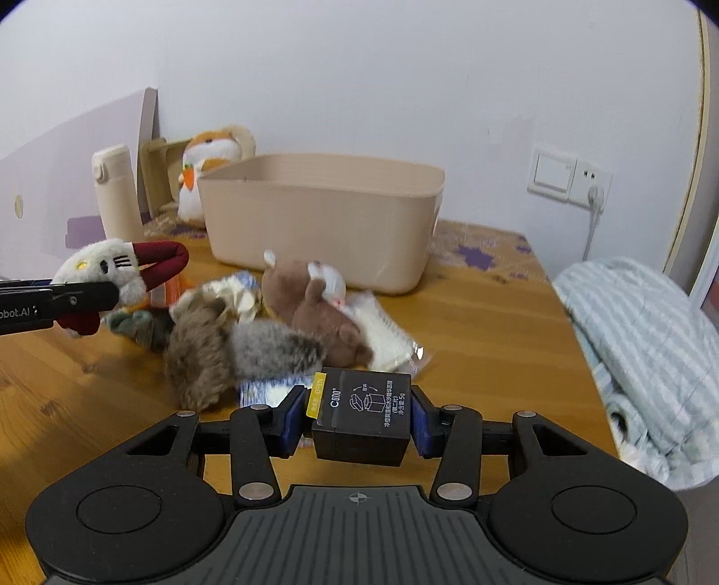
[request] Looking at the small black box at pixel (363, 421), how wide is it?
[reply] 3.3 cm
